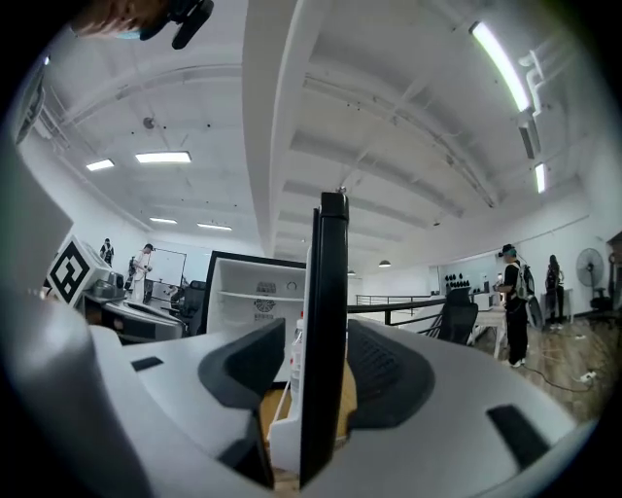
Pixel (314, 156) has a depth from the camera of 113.0 inches.
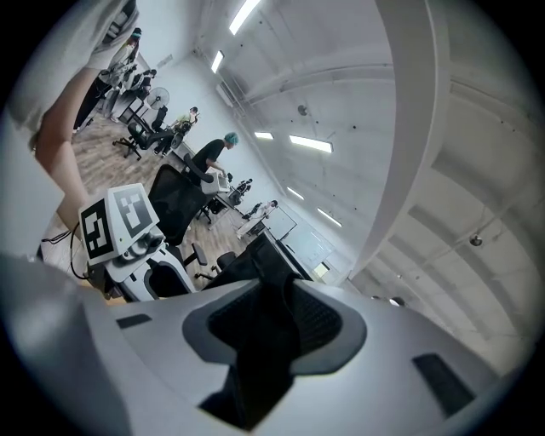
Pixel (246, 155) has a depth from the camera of 234.5 inches.
